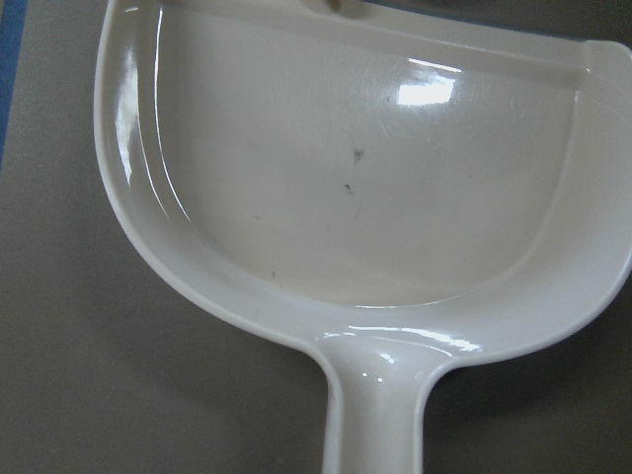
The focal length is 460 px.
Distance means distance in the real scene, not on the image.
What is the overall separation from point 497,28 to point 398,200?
107 mm

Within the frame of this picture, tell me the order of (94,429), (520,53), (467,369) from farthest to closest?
(520,53)
(467,369)
(94,429)

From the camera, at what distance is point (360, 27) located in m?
0.225

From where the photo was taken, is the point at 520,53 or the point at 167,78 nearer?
the point at 167,78

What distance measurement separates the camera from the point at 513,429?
0.705 ft

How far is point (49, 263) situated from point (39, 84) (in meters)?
0.080

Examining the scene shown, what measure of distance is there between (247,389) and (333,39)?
168 millimetres

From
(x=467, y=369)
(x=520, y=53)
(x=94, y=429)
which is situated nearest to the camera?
(x=94, y=429)

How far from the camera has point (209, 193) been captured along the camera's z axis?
0.678ft

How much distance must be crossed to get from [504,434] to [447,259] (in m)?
0.085

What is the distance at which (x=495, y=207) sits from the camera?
22.4cm

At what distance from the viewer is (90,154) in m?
0.203

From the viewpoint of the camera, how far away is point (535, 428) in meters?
0.216

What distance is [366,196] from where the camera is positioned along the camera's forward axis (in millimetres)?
216

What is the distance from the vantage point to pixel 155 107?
20.7 centimetres

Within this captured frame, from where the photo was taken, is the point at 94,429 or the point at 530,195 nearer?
the point at 94,429

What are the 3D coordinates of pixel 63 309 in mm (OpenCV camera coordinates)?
(-107, 30, 194)

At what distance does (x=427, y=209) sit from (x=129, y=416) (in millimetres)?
161

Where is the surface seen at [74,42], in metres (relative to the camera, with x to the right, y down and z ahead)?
(-0.110, -0.089, 0.207)

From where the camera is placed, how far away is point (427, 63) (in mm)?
228

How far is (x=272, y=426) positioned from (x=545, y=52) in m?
0.229

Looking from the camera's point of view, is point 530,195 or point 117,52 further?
point 530,195

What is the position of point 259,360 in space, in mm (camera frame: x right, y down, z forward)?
(-25, 53, 203)
